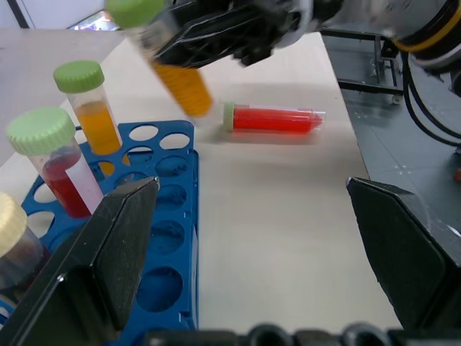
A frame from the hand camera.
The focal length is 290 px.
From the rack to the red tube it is 19 centimeters.
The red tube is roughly 3 centimeters across.
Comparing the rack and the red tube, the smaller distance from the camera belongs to the rack.
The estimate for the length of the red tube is 11 centimeters.
